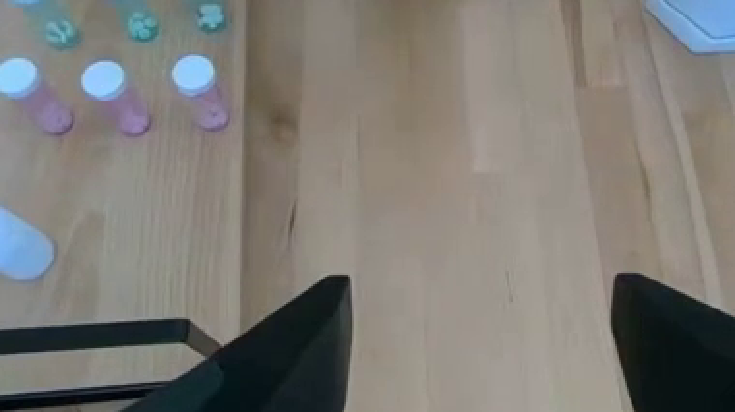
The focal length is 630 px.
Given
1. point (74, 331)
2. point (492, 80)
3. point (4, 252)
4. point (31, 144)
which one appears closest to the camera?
point (74, 331)

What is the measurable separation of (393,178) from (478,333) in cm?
14.0

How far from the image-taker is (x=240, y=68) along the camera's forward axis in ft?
1.618

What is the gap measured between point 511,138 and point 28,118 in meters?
0.370

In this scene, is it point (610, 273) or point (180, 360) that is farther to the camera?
point (610, 273)

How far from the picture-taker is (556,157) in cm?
51.1

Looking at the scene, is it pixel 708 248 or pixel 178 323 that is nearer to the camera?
pixel 178 323

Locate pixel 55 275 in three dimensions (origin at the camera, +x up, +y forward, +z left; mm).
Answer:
(-46, 433, 205)

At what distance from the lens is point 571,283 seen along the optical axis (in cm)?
47.1

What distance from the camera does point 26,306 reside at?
42.5 cm

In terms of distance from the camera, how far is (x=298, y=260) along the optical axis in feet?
1.582

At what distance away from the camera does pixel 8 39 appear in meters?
0.499

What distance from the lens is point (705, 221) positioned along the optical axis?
0.488 meters

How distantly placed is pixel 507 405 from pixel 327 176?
8.73 inches

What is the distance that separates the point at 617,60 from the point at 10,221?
0.487 m

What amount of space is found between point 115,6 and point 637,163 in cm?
42.8

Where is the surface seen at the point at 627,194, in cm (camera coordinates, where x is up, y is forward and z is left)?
(1.0, 49.8, -21.5)

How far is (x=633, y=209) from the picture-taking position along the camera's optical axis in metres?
0.493

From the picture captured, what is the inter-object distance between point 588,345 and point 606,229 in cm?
9.5

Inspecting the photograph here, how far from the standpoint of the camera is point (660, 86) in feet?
1.760

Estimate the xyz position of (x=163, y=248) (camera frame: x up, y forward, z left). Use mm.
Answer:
(-29, 439, 137)

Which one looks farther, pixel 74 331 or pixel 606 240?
pixel 606 240

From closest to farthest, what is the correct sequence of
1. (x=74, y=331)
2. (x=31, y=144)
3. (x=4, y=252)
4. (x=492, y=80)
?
1. (x=74, y=331)
2. (x=4, y=252)
3. (x=31, y=144)
4. (x=492, y=80)
